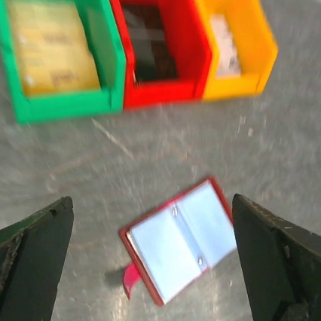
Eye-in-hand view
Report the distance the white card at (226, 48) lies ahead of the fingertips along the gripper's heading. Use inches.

14.6 in

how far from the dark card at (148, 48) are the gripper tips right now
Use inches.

12.8 in

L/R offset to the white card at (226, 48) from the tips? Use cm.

right 11.7 cm

